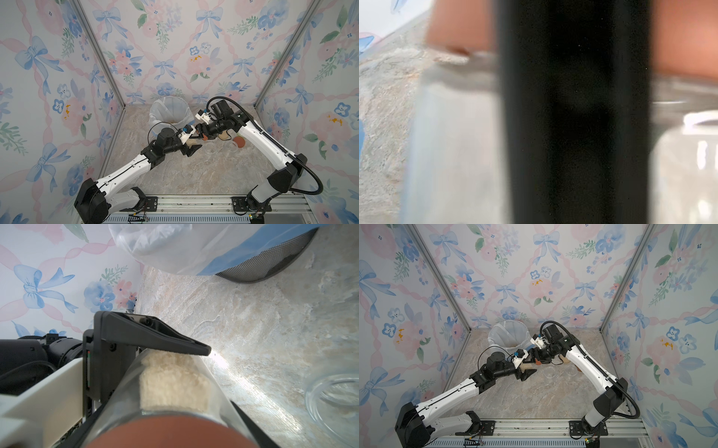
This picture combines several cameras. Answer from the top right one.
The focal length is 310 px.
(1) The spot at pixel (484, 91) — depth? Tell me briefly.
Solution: Estimated at 2 inches.
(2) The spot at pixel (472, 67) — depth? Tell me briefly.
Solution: Estimated at 2 inches.
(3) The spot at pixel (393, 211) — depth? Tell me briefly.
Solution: Estimated at 16 inches.
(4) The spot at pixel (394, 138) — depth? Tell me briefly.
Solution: Estimated at 18 inches.
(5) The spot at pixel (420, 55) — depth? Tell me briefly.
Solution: Estimated at 22 inches.
